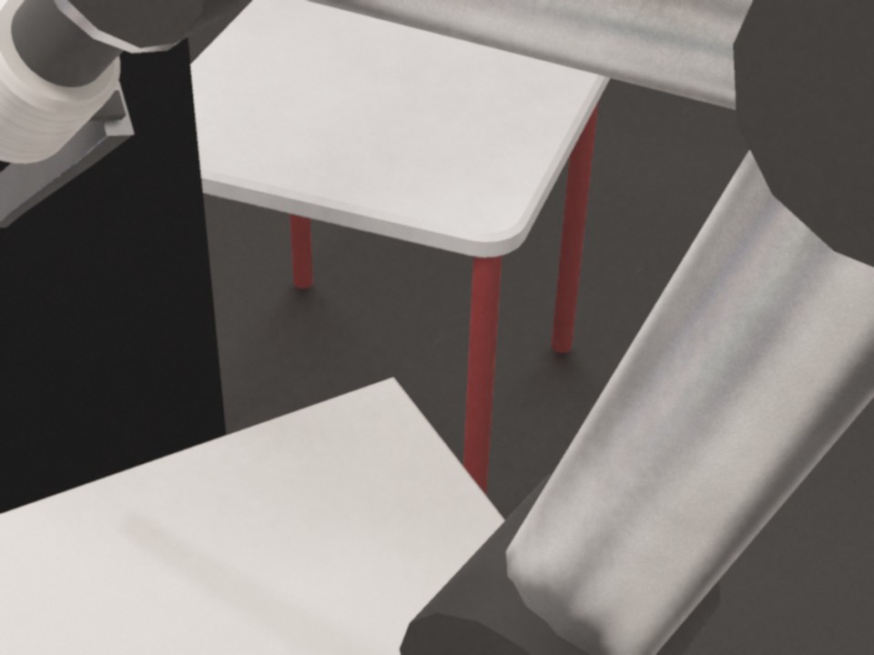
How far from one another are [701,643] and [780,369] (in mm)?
1266

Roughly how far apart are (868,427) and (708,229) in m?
1.544

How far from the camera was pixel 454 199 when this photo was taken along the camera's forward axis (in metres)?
1.462

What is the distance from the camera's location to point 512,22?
0.421 m

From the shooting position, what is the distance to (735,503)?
1.539 ft

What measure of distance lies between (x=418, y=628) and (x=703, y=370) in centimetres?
19.4

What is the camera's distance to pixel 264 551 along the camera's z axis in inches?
31.51

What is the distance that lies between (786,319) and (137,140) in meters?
0.820

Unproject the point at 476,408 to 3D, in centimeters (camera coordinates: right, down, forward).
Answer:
(4.2, 8.5, 156.6)

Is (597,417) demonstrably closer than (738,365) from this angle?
No

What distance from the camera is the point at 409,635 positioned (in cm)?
58.3

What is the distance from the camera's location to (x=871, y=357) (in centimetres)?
41.2

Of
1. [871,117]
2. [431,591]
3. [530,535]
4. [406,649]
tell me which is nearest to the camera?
[871,117]

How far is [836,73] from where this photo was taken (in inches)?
13.40

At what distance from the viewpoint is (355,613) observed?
770 millimetres

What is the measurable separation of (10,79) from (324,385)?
134.1 centimetres

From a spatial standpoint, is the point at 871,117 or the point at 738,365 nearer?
the point at 871,117

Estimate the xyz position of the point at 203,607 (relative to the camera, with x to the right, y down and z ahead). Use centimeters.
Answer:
(-12.1, 14.6, 77.0)

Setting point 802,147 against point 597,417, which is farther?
point 597,417

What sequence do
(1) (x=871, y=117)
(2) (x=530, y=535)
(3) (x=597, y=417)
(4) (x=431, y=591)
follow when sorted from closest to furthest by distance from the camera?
(1) (x=871, y=117), (3) (x=597, y=417), (2) (x=530, y=535), (4) (x=431, y=591)

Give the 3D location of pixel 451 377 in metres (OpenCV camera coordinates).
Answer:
(0.019, 0.066, 1.947)

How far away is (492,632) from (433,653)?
0.042 meters

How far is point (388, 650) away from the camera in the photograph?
752 mm
